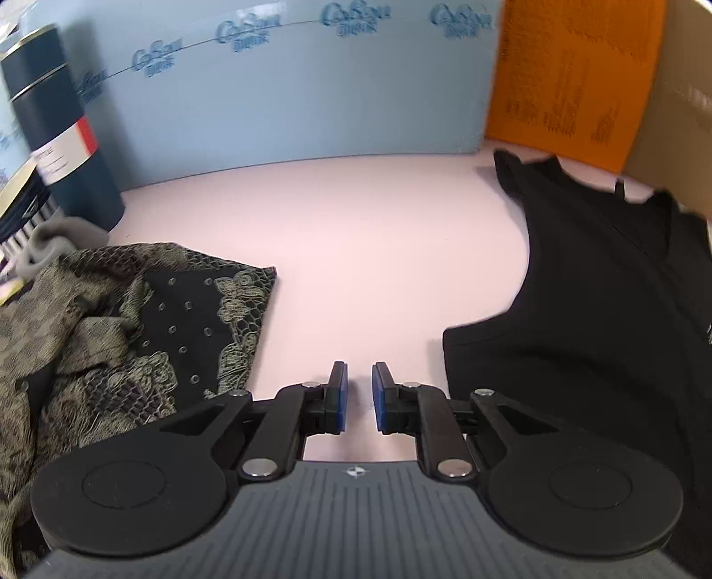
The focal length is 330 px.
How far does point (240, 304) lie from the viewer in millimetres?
220

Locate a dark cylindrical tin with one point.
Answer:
(58, 133)

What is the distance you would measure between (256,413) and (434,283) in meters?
0.186

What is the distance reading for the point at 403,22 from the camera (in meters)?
0.207

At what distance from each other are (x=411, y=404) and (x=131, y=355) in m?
0.197

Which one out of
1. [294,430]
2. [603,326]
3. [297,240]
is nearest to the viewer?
[294,430]

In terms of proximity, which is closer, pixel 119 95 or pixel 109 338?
pixel 109 338

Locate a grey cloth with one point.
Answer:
(49, 245)

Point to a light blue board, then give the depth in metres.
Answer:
(289, 89), 0.250 metres

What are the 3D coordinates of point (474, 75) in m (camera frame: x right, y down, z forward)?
(0.109, -0.200, 0.244)

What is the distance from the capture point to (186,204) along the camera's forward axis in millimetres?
323

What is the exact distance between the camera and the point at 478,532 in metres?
0.042

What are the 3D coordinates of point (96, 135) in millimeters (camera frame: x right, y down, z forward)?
(-274, -169, 243)

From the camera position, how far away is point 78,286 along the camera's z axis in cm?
19.5

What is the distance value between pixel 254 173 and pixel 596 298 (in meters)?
0.361

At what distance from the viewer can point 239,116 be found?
26.4 cm

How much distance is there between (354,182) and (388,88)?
105mm

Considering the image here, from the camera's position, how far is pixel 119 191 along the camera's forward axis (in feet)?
0.984

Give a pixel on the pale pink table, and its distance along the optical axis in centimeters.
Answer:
(356, 245), 27.4 centimeters

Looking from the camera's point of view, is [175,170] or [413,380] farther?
[175,170]

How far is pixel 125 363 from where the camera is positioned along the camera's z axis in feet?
0.615
